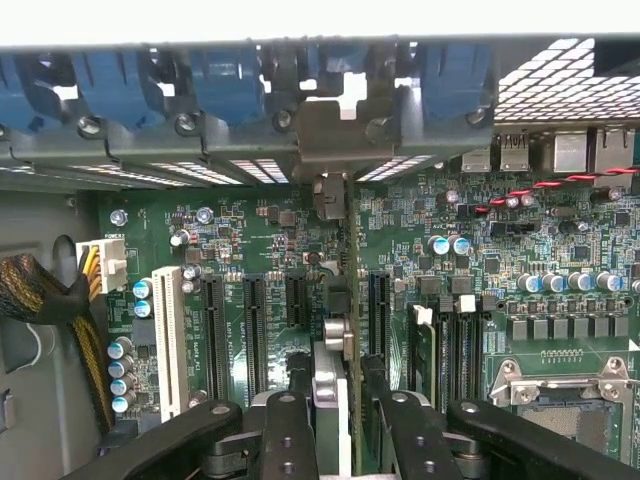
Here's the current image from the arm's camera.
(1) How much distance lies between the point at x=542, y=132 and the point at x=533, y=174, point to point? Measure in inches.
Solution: About 0.9 in
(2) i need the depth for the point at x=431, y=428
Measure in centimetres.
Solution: About 9.0 cm
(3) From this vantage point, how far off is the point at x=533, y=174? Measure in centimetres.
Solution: About 18.6 cm
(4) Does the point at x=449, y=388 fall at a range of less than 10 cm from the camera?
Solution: No
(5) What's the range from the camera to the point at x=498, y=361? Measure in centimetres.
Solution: About 20.2 cm
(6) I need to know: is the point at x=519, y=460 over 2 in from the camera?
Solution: Yes
